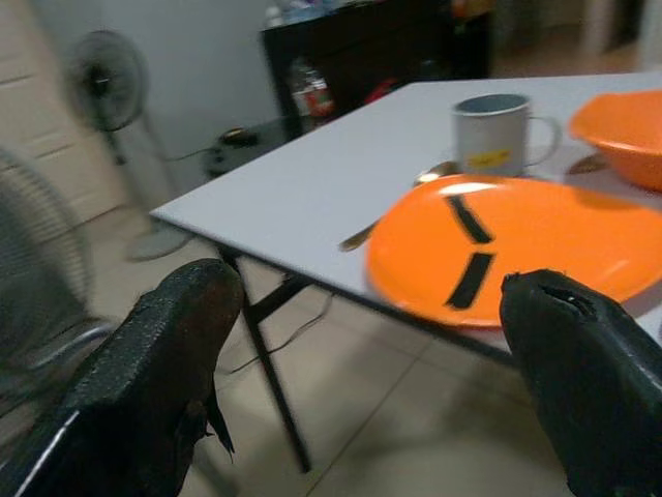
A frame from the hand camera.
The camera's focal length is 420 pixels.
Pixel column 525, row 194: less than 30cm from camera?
no
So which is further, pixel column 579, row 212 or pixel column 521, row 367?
pixel column 579, row 212
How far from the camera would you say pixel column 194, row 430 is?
7.2cm
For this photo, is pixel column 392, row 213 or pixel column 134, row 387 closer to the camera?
pixel column 134, row 387
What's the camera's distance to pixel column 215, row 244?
52.3cm
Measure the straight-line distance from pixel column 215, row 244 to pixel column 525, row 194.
36.0cm
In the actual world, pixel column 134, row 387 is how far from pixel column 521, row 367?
7.5cm
